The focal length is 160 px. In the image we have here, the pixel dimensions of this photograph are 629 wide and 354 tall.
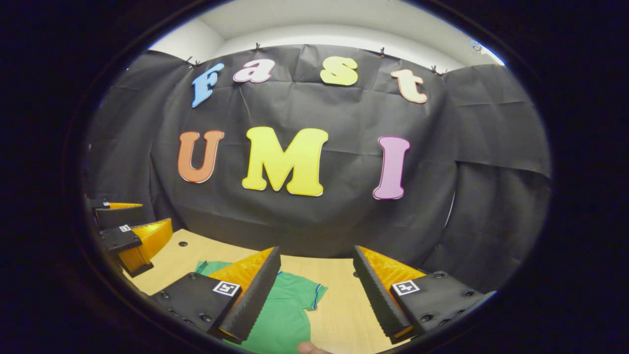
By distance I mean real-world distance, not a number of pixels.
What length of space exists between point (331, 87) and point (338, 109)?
15.2 cm

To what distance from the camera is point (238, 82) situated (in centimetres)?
61.1

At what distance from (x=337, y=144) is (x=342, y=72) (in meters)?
0.475

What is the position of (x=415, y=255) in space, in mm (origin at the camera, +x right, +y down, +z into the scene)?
(564, 384, 663)

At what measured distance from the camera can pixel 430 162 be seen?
0.585m

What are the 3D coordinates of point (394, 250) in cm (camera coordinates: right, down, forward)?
(41.2, 31.8, 66.5)

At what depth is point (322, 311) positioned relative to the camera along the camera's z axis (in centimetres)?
35.6

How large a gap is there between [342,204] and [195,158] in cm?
75.8

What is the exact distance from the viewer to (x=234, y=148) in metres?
0.642

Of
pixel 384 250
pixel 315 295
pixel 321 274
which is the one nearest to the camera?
pixel 315 295

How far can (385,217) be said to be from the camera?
24.80 inches

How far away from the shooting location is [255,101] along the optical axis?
24.37 inches

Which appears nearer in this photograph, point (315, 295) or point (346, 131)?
point (315, 295)

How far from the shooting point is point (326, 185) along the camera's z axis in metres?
0.615

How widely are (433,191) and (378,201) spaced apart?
0.310 m

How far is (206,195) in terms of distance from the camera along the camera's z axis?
0.664 metres

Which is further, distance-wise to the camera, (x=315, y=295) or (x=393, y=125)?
(x=393, y=125)
